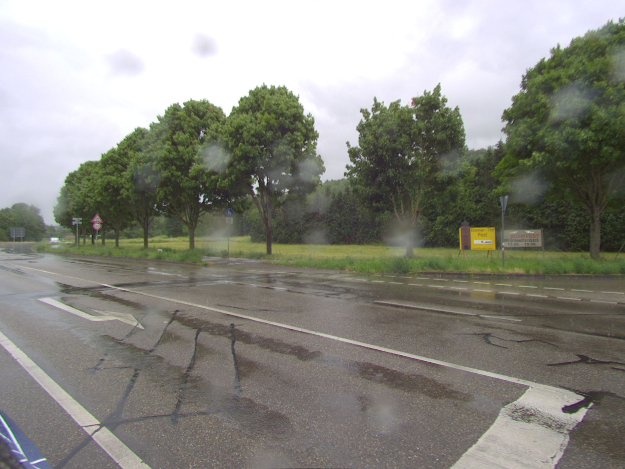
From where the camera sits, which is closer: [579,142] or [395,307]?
[579,142]

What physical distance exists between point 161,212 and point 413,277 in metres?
28.5

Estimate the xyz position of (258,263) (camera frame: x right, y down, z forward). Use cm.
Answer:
(-336, 174, 2424)

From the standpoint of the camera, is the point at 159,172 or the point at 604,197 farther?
the point at 159,172

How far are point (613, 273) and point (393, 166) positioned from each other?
1046cm

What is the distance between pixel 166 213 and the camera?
123 feet

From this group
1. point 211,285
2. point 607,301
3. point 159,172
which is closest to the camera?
point 607,301

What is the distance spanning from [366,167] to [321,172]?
5035 millimetres

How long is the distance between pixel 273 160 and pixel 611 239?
105 ft

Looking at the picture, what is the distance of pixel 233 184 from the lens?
76.9ft

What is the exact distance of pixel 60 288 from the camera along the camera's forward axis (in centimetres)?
1132

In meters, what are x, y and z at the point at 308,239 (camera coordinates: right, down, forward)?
(-0.62, 0.81, 64.28)

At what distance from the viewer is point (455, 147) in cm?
2083

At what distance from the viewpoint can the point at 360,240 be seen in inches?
2203

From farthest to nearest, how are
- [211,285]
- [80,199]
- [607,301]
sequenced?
[80,199], [211,285], [607,301]

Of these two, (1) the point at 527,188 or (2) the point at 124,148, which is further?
(2) the point at 124,148

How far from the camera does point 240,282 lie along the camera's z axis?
12.9 meters

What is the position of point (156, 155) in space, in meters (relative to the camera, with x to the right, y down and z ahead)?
(-11.36, -5.58, 28.46)

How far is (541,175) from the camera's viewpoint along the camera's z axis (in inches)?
792

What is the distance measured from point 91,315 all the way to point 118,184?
1135 cm

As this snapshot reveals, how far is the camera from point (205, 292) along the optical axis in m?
10.3

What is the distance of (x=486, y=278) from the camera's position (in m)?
15.0

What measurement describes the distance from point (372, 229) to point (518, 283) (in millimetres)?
41603
